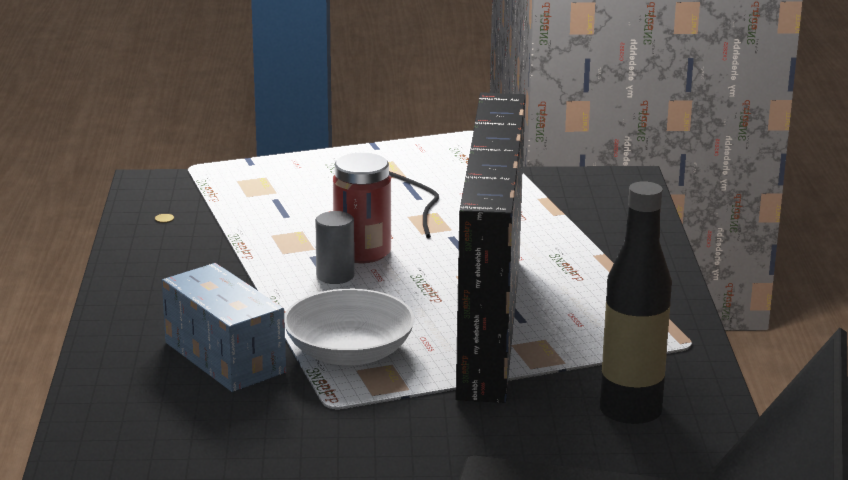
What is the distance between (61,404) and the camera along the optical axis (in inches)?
67.30

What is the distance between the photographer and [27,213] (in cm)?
365.6

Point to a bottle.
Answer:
(637, 315)

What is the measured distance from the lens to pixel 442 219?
82.43 inches

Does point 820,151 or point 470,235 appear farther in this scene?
point 820,151

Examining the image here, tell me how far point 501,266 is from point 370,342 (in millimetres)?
220

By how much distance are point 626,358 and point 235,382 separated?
380mm

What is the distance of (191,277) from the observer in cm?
179.4

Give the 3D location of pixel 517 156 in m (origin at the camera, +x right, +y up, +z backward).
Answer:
(0.092, 0.082, -1.747)

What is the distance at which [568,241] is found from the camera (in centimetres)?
204.2

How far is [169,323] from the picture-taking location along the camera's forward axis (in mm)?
1802

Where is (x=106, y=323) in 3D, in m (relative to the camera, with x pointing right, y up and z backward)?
(-0.332, -0.087, -1.859)

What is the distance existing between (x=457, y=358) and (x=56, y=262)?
190.8 cm

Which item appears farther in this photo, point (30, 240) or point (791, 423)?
point (30, 240)

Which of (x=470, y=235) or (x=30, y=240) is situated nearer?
(x=470, y=235)

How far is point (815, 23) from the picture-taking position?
4.812 m

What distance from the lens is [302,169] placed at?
2.225m

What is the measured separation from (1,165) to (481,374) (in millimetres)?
2407

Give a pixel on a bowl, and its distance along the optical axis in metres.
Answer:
(349, 325), 1.839 metres
